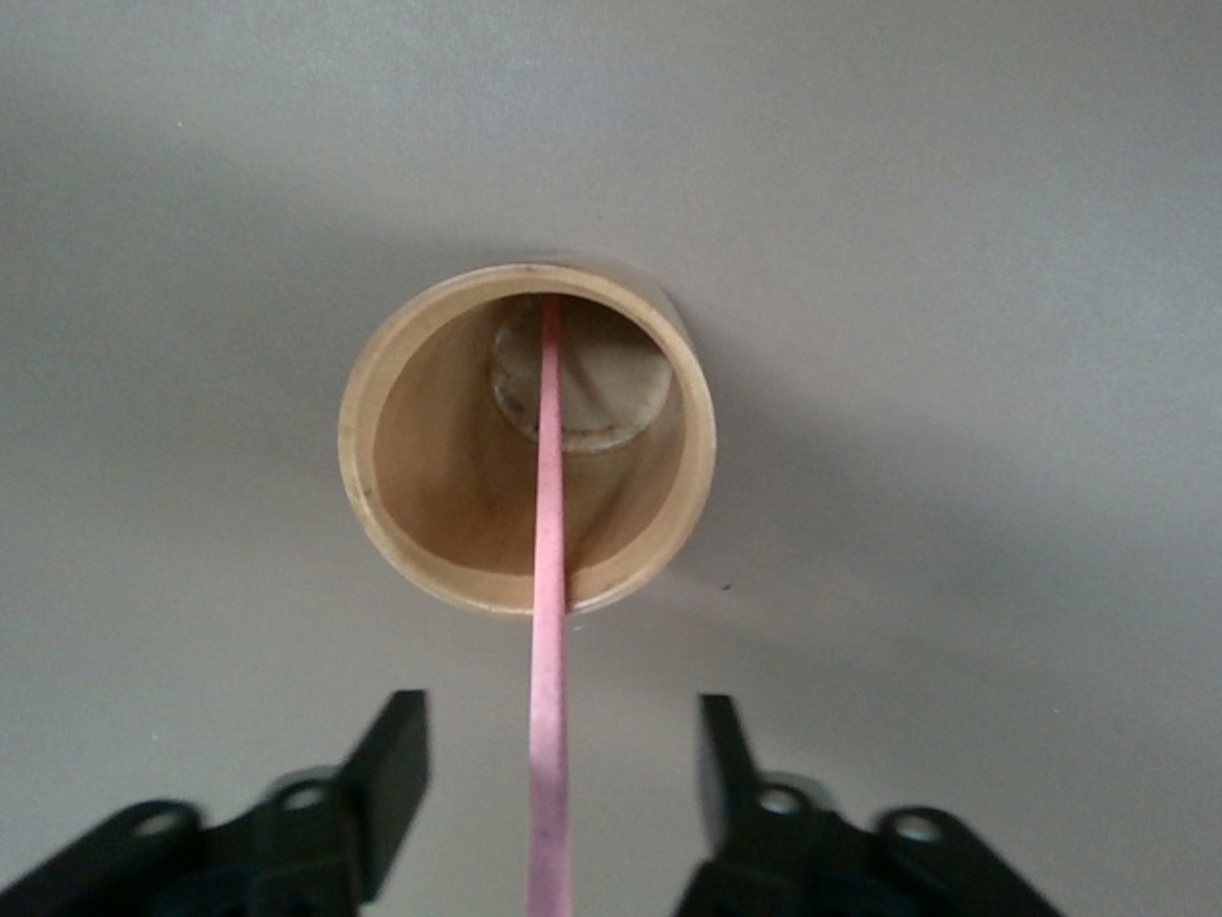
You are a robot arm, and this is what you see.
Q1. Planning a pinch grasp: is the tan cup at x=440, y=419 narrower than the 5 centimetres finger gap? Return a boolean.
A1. False

